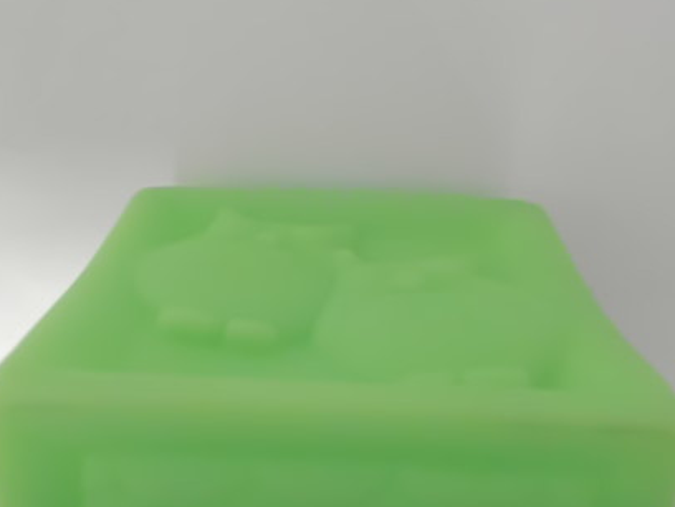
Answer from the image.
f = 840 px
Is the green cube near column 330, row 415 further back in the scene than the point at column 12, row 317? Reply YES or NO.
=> NO
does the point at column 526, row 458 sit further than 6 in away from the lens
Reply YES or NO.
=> NO
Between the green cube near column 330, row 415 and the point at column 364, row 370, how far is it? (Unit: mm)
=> Looks like 8 mm.
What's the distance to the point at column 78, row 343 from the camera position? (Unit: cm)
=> I'd say 7.3 cm.
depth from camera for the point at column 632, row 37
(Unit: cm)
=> Depth: 10.9 cm.
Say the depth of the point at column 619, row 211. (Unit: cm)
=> It's about 11.8 cm away.
